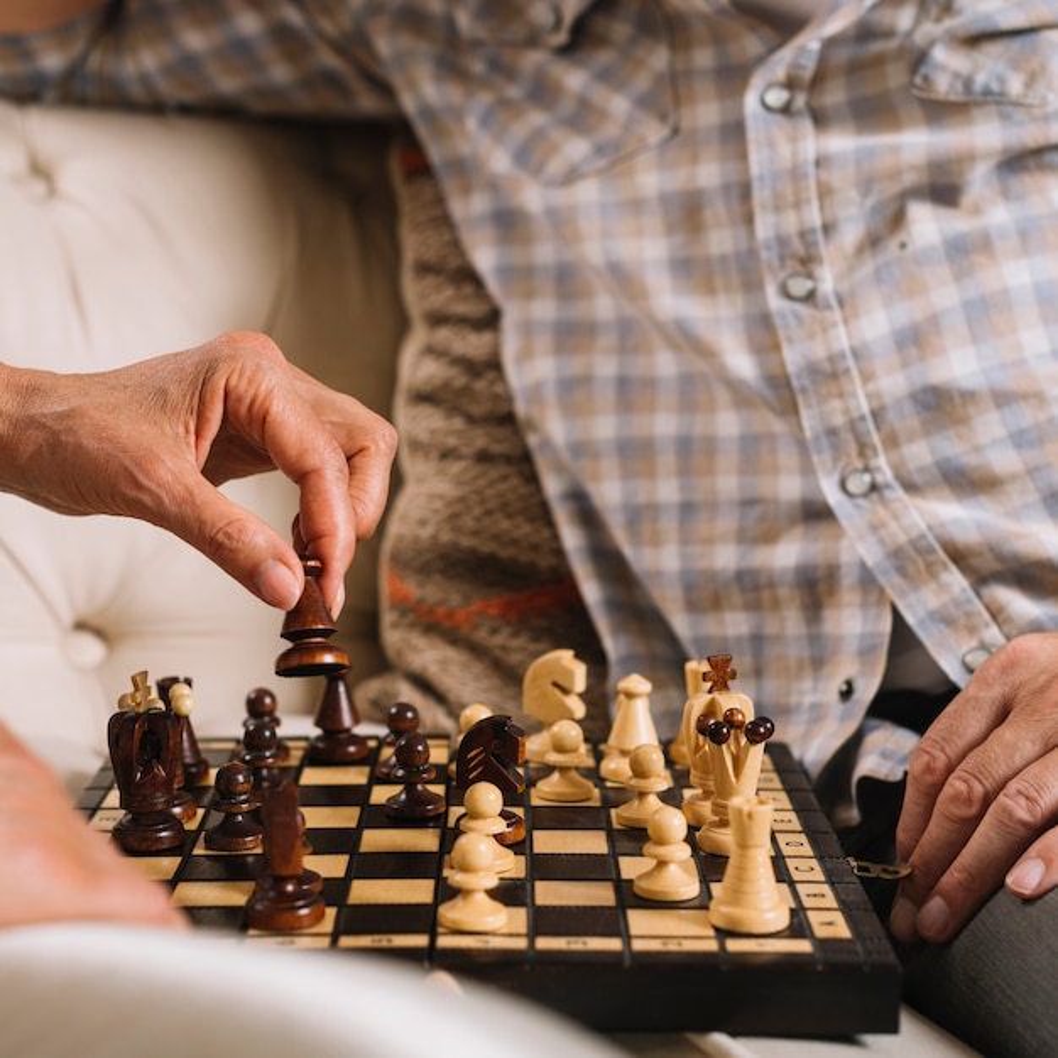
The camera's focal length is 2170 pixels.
1. what length is the cream colored chess piece at x=698, y=741
6.0 cm
2. How far should the jaws open to grab the cream colored chess piece at x=698, y=741?
2.5 cm
3. Quick check: width of the chess piece at x=146, y=771?
2.1 cm
